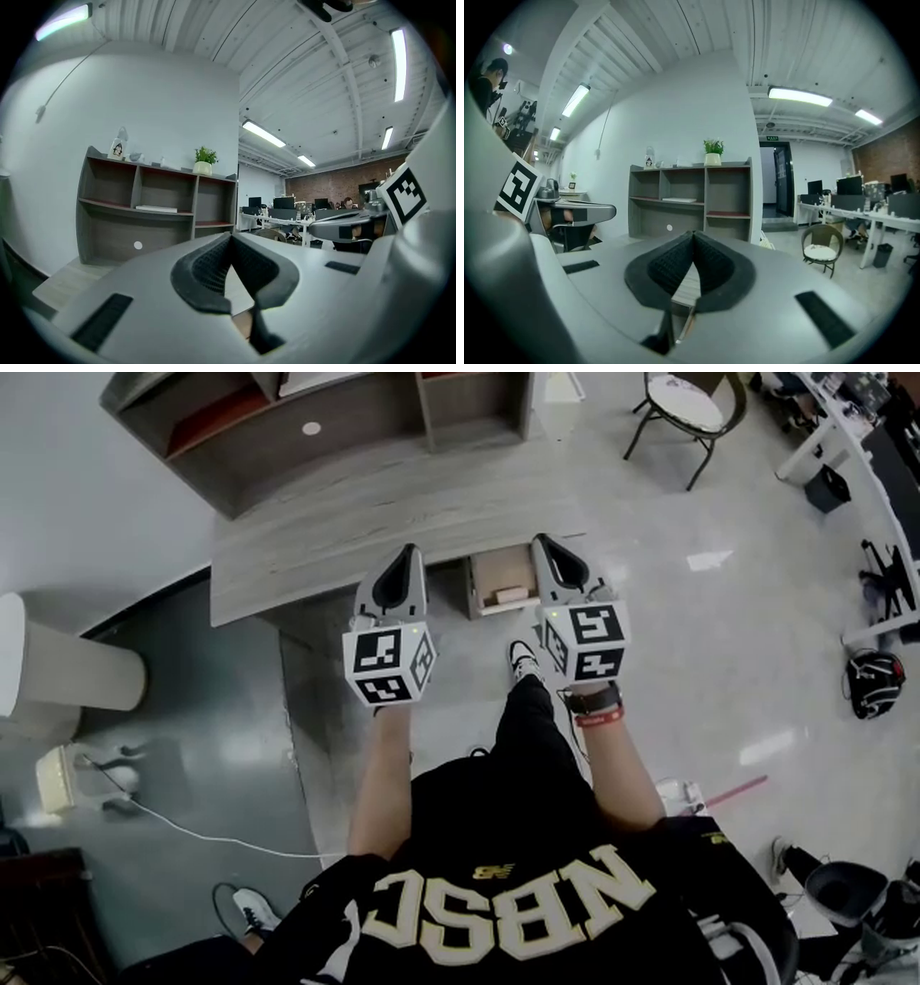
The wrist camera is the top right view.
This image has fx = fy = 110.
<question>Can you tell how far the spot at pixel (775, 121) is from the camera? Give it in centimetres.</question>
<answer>Estimated at 189.2 centimetres.</answer>
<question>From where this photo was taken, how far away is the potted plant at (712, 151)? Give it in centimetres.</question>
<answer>I'd say 60.5 centimetres.</answer>
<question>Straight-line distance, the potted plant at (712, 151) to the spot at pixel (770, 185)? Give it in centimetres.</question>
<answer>approx 370.1 centimetres</answer>
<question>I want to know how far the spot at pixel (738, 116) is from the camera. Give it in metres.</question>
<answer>About 0.693 metres.</answer>
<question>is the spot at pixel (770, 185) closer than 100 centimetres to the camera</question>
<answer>no</answer>
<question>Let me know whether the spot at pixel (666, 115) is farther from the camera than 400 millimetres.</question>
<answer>yes</answer>
